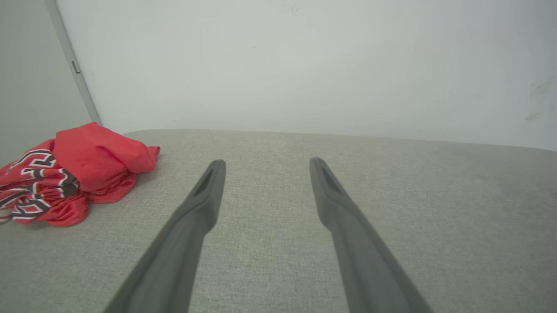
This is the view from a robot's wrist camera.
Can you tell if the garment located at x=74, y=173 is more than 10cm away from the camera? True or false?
True.

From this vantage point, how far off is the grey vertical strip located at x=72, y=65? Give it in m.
0.612m.

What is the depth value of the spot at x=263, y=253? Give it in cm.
21.4cm.

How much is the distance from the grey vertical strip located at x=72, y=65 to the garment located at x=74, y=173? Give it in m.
0.617m.

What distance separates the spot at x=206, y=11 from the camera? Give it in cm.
54.3cm.

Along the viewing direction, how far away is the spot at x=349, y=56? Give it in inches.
22.5in.

